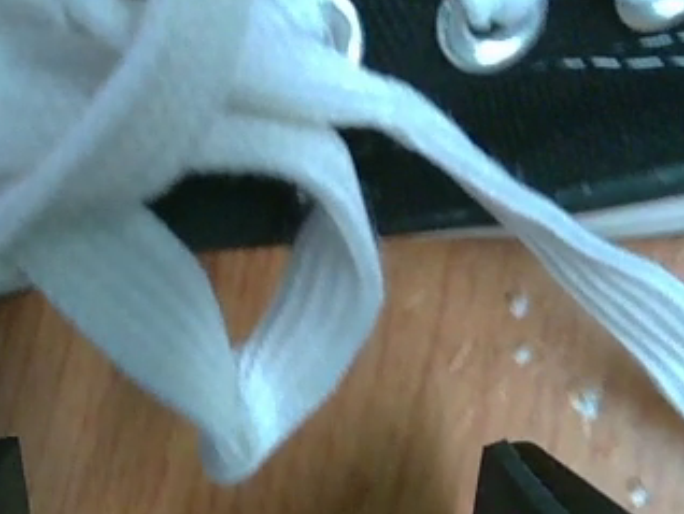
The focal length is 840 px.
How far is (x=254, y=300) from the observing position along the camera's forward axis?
0.379ft

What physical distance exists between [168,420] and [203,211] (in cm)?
4.4

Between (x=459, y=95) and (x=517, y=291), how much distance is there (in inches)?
1.83

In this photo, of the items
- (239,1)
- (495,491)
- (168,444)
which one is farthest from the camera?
(168,444)

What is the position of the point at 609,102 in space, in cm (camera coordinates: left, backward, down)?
(-2.5, -8.1, -1.5)

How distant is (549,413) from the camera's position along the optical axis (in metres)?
0.114

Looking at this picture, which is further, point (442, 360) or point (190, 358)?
point (442, 360)

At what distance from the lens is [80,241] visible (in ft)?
0.228

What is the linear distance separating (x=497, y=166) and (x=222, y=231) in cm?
2.7

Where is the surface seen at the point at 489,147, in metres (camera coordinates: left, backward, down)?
(-0.013, -0.079, -0.010)

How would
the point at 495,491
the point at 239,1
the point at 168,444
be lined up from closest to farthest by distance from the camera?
the point at 239,1
the point at 495,491
the point at 168,444

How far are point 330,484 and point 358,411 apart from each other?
1.0 centimetres

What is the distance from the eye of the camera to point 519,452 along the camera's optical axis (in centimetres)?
9.2

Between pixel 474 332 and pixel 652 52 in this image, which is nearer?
pixel 652 52

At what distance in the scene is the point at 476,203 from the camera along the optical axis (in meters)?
0.084

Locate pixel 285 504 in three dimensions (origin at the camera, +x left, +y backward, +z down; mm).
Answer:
(8, -113, 32)

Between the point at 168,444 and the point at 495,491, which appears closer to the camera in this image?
the point at 495,491

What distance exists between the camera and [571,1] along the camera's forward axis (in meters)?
0.073

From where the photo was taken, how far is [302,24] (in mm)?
68

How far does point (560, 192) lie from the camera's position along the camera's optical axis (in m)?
0.084

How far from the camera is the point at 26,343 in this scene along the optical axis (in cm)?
11.5
